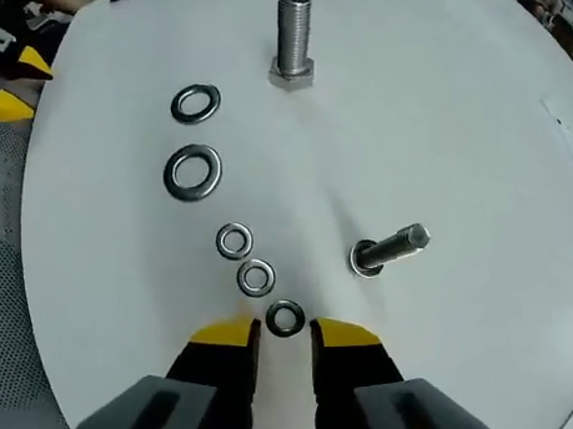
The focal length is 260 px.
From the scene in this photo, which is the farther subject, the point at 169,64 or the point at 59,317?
the point at 169,64

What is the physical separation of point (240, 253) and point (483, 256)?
0.503ft

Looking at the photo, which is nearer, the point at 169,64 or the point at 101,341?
the point at 101,341

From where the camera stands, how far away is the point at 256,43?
7.21 inches

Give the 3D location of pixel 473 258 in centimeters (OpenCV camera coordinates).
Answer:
(11.9, 2.9, 13.6)

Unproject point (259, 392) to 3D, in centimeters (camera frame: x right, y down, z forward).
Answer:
(-1.3, 9.2, 11.3)

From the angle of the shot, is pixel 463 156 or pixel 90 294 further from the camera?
pixel 463 156

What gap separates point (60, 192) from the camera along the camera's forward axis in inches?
5.53

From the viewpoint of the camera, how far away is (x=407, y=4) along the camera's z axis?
225 millimetres

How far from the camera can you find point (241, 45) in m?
0.18

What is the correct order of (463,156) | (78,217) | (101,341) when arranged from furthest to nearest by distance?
1. (463,156)
2. (78,217)
3. (101,341)

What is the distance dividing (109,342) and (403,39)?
1.107 ft

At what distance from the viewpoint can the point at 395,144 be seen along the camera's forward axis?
0.16 m

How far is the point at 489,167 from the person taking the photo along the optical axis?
0.510 ft

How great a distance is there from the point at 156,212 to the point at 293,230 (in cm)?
7.9

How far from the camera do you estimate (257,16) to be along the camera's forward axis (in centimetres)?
19.7

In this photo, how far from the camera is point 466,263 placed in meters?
0.14

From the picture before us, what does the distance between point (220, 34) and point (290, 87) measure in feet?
0.32

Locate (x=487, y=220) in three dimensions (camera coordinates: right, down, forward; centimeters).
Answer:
(13.9, 0.5, 14.3)

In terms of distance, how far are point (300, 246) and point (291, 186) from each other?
1.32 inches

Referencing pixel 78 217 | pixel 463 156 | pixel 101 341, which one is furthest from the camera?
pixel 463 156

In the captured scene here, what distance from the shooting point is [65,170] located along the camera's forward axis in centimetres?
14.6

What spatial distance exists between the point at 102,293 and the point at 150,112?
12.6 cm
